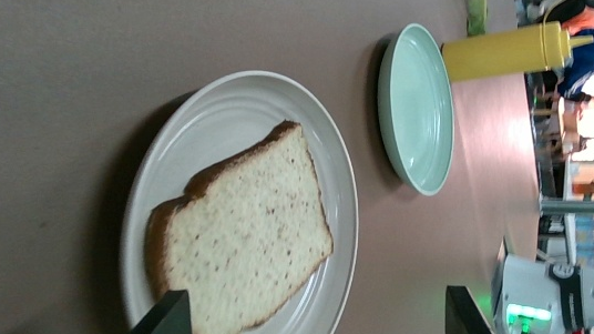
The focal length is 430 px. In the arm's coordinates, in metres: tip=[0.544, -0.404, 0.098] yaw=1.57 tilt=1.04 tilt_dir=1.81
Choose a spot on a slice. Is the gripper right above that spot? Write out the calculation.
Slice: at (246, 234)
Spot straight below the gripper: (169, 273)
Error right in the image ≈ 0.053 m
Error up in the image ≈ 0.013 m
Image right, in the arm's axes = (cos(yaw), sin(yaw)) = (cos(1.57), sin(1.57)) = (0.001, 1.000)
Image up, in the arm's axes = (-sin(yaw), cos(yaw)) = (-1.000, 0.001)
Move = error right × image right + error up × image up = 0.053 × (0.001, 1.000) + 0.013 × (-1.000, 0.001) = (-0.013, 0.053) m
Goal = tip + move = (0.544, -0.404) + (-0.013, 0.053) = (0.531, -0.351) m
Length of the move = √((-0.013)² + 0.053²) = 0.055 m
Lined up (within 0.02 m)? 0.055 ≥ 0.02, so no
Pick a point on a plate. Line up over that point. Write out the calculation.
Plate: at (344, 184)
Spot straight below the gripper: (169, 273)
Error right in the image ≈ 0.162 m
Error up in the image ≈ 0.042 m
Image right, in the arm's axes = (cos(yaw), sin(yaw)) = (cos(1.57), sin(1.57)) = (0.001, 1.000)
Image up, in the arm's axes = (-sin(yaw), cos(yaw)) = (-1.000, 0.001)
Move = error right × image right + error up × image up = 0.162 × (0.001, 1.000) + 0.042 × (-1.000, 0.001) = (-0.042, 0.162) m
Goal = tip + move = (0.544, -0.404) + (-0.042, 0.162) = (0.502, -0.242) m
Length of the move = √((-0.042)² + 0.162²) = 0.167 m
Already lined up (within 0.02 m)? 0.167 ≥ 0.02, so no
